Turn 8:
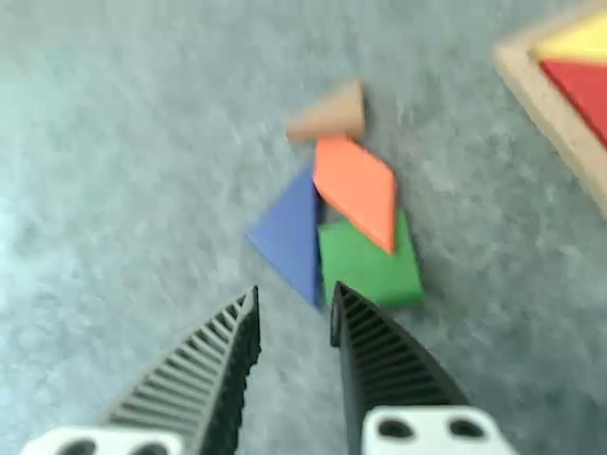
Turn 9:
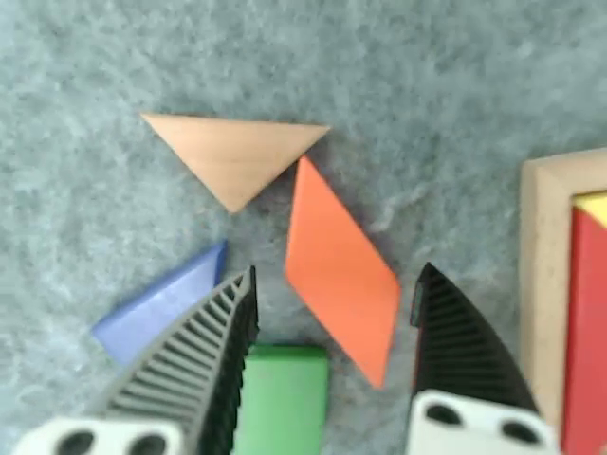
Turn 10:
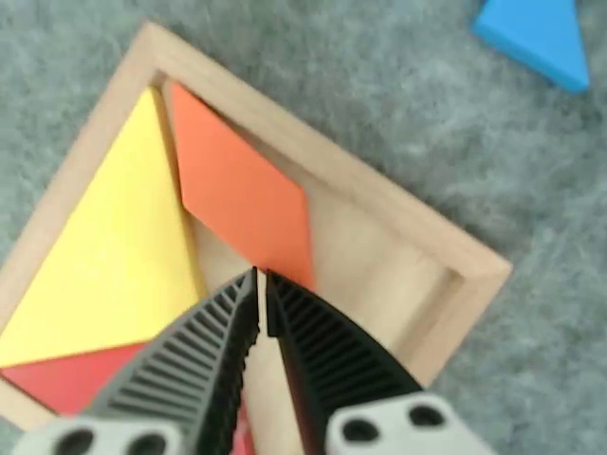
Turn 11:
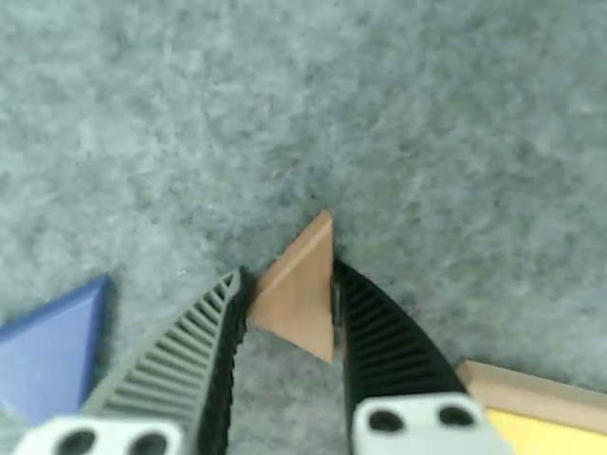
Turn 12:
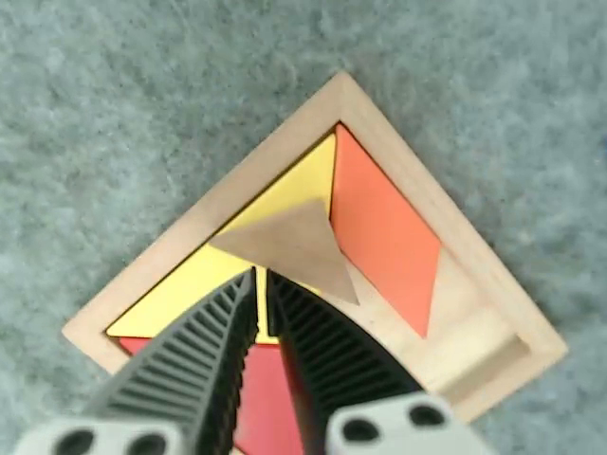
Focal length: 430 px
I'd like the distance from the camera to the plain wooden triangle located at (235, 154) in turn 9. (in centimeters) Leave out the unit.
10.7
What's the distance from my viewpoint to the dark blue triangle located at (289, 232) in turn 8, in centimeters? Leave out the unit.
17.8
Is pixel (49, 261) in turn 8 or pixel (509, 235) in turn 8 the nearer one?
pixel (509, 235) in turn 8
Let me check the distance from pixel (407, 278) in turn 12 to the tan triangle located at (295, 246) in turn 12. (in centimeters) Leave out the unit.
3.6
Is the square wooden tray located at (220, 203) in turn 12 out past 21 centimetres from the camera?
No.
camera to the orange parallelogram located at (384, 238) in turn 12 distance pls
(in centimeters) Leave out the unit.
12.7
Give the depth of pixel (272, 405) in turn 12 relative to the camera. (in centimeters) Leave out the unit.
14.7
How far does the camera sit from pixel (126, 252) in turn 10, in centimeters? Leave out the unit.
11.7
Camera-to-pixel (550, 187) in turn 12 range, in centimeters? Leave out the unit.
13.1
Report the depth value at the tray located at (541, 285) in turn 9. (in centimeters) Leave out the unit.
11.8
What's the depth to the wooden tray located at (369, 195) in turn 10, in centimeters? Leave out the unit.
11.1
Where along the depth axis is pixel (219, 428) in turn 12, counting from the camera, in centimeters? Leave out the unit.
8.2
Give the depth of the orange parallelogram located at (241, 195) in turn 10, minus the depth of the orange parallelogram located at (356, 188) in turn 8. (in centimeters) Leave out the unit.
-5.8
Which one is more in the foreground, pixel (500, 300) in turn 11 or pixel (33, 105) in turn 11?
pixel (33, 105) in turn 11
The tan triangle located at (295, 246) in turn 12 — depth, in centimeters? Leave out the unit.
12.6
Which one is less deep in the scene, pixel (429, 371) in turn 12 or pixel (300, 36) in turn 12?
pixel (300, 36) in turn 12
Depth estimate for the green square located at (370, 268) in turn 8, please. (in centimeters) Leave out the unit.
16.0
